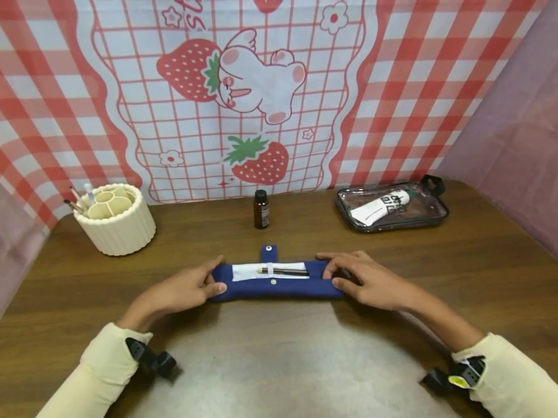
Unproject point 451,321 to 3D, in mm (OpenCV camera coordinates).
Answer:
(217, 159, 389)

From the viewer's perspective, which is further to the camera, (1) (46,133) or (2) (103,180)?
(2) (103,180)

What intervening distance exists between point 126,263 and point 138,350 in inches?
9.24

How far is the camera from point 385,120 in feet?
2.077

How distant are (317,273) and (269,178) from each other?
0.884ft

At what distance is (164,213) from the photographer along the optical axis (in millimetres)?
636

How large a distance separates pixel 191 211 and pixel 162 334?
0.306m

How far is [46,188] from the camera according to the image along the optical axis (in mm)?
535

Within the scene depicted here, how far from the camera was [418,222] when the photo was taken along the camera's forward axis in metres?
0.619

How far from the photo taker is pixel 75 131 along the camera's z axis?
0.471 meters

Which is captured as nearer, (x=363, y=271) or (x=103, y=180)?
(x=363, y=271)

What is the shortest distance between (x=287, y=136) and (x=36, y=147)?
1.596 feet

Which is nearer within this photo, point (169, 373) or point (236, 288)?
point (169, 373)

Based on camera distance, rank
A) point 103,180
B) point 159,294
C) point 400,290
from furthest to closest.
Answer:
point 103,180 > point 400,290 > point 159,294

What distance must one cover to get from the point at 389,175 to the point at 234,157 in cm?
41.0

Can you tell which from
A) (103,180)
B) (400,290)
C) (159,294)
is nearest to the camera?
(159,294)

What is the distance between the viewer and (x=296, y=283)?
1.615ft

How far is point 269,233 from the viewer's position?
0.609 m

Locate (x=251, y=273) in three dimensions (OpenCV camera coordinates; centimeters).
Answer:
(-5.1, 13.2, 51.6)

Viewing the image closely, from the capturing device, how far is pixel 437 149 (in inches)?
28.29

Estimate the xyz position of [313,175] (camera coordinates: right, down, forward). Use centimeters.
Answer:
(8.2, -9.2, 70.7)

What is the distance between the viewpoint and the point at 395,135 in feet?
2.195

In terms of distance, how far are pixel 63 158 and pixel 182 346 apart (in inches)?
17.92
